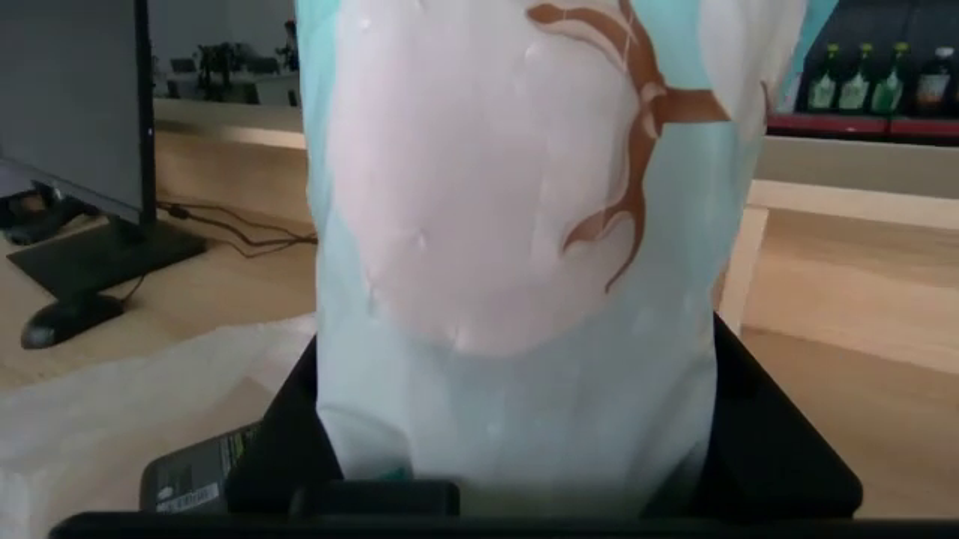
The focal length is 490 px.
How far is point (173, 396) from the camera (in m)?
0.33
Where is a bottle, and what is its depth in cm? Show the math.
Position in the image: (887, 95)
Opposite edges: (883, 114), (899, 42)
Apparent size = sqrt((899 - 883)^2 + (114 - 42)^2) = 74 px
True size ≈ 20.1 cm
Depth = focal length * true size / apparent size = 490 * 20.1 / 74 = 133.1 cm
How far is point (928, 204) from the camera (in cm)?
28.2
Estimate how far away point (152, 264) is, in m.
0.60
